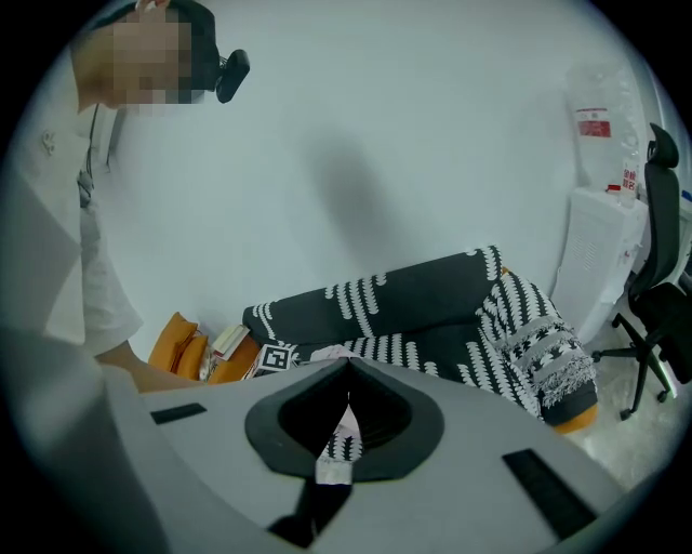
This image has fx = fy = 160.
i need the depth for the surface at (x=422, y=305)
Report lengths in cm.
About 65.9 centimeters
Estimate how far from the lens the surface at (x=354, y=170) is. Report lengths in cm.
About 51.7 centimeters
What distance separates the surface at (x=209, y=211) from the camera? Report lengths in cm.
About 70.8 centimeters
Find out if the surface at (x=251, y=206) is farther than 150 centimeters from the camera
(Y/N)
N
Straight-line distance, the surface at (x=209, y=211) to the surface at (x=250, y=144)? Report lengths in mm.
About 455 millimeters
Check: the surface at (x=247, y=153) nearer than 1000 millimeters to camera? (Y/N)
Y
